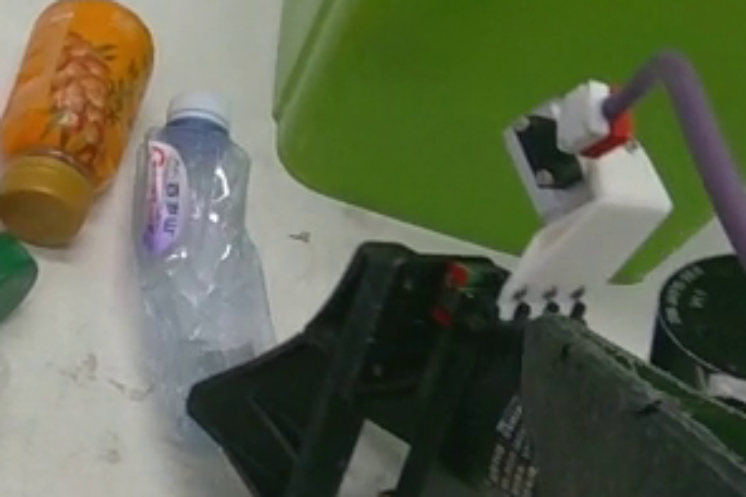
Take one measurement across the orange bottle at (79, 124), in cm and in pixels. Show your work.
True size ~ 5.7 cm
Edges: (7, 99), (126, 141)
Size in pixels = sqrt((126 - 7)**2 + (141 - 99)**2) = 126 px
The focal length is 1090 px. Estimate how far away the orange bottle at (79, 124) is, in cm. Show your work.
Distance = focal length * true size / size in pixels = 1090 * 5.7 / 126 = 49.3 cm
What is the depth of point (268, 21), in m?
0.65
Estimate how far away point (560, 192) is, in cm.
35.2
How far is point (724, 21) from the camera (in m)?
0.46
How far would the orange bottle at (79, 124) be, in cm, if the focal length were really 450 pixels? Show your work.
Distance = focal length * true size / size in pixels = 450 * 5.7 / 126 = 20.4 cm
